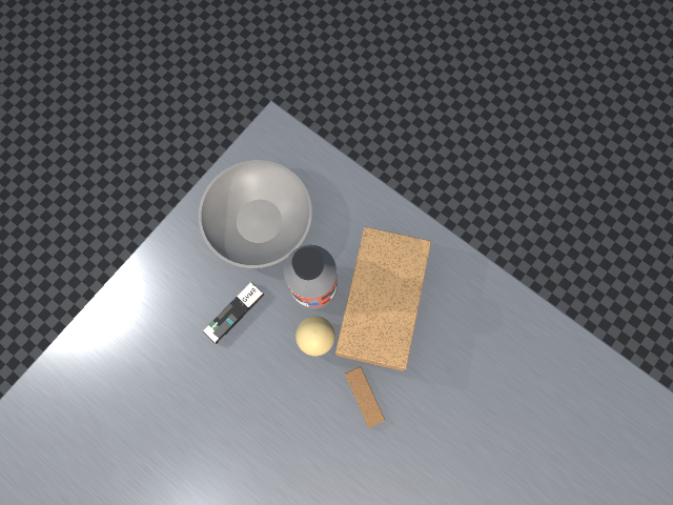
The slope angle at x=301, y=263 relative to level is 0 deg.
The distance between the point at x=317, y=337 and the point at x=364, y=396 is 3.3 inches.
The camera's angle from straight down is 15 deg.
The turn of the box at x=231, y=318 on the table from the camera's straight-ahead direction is 46 deg.
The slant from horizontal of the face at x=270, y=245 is 30 deg.
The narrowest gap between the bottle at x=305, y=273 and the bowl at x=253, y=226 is 0.4 inches.
